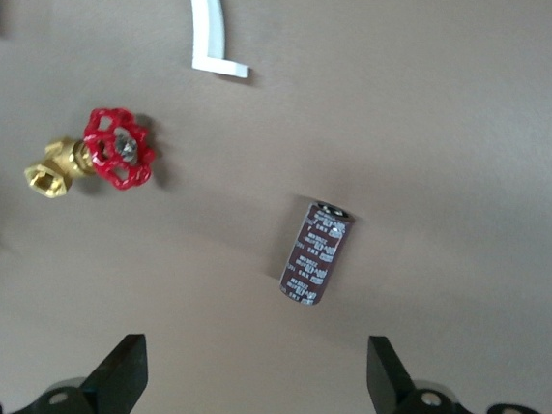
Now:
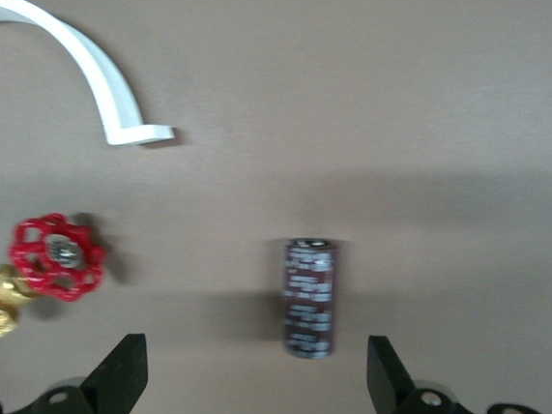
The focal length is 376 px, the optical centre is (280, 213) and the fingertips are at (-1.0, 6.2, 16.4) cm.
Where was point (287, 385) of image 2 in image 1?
[271, 315]
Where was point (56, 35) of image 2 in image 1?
out of view
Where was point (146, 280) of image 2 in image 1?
[182, 192]
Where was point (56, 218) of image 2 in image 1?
[126, 114]
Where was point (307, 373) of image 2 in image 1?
[290, 312]
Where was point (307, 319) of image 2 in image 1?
[307, 271]
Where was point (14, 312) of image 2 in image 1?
[69, 182]
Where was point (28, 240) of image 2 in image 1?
[101, 128]
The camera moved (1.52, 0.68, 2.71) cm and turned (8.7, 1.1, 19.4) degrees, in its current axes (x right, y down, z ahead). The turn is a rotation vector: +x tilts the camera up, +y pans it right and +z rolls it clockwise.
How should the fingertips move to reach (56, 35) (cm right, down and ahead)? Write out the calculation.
In image 1: out of view, so can't triangulate
Estimated depth ≈ 19.2 cm
Right of the camera ≈ -11.6 cm
Down from the camera ≈ -9.2 cm
From the fingertips = (right, down, depth) − fingertips = (-11.6, -9.2, 19.2) − (-1.0, 6.2, 16.4) = (-10.6, -15.4, 2.8) cm
Between the fingers? no
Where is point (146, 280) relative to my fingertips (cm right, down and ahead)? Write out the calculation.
In image 1: (182, 192)
Lens distortion: small
Corrected for the turn = (182, 192) rotated by (-8.7, -1.1, -19.4) degrees = (182, 284)
Disparity in x = 182 − 146 = 36 px
Pixels from centre = 182 − 280 = -98 px
Depth = (focal length × move right − pixels from centre × move ahead) ÷ disparity = (376 × 1.52 − (-98) × 2.71) ÷ 36 = (571.52 − (-265.58)) ÷ 36 = 837.1 ÷ 36 = 23.3 cm
Right of the camera = (x − centre x) × depth ÷ focal length = (146 − 280) × 23.3 ÷ 376 = -8.3 cm
Down from the camera = (y − centre y) × depth ÷ focal length = (280 − 213) × 23.3 ÷ 376 = 4.2 cm
From the fingertips = (right, down, depth) − fingertips = (-8.3, 4.2, 23.3) − (-1.0, 6.2, 16.4) = (-7.3, -2.0, 6.9) cm
Between the fingers? no
